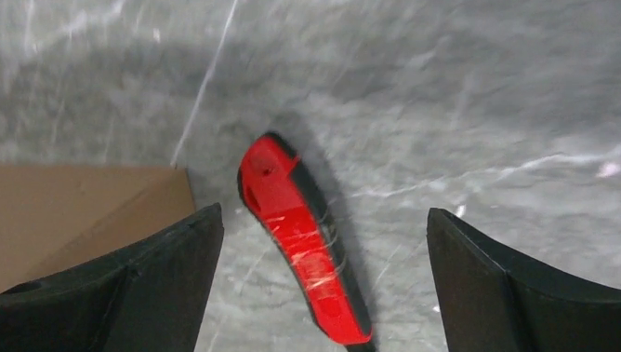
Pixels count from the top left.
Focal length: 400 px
What is the true 3D distance from the point at (27, 343) to the point at (352, 307) in centimeters? around 19.4cm
For the point at (258, 118) and the point at (23, 152), which is farther from the camera? the point at (23, 152)
How far does the point at (442, 298) lie from the point of view of this shot in centimeters? around 12.6cm
Depth of the point at (400, 69) from the viewer in centimeters? around 19.4cm
Could you estimate how far the point at (346, 114) is from the camera in centimeters? around 21.0cm
what is distance between the point at (442, 298) and the point at (23, 152)
Give it in centimeters. around 27.6cm
Where along the depth axis is the point at (27, 343), counting from the camera in centimeters? around 6.1cm
